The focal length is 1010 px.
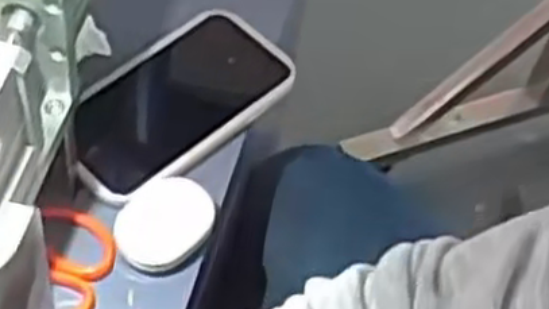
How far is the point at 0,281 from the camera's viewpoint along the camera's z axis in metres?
0.373

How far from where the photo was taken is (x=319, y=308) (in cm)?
32.7

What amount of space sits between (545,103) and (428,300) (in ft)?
3.651

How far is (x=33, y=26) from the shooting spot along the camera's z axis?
493 millimetres

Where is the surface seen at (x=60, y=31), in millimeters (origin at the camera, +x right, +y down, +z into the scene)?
(-104, -60, 488)

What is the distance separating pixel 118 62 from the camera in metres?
0.639

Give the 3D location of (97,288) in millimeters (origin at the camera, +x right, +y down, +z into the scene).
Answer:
(-98, 74, 551)

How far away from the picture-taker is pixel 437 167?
133.6cm

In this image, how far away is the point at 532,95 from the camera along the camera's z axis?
1.365m

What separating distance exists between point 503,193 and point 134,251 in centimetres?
90.0

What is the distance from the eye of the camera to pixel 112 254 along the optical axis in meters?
0.558

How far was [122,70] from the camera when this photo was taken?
0.634 meters

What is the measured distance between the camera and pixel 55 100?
1.736 ft

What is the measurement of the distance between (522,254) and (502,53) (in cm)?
101.8

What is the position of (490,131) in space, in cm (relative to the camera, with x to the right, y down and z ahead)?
(27.6, -2.8, 134.9)
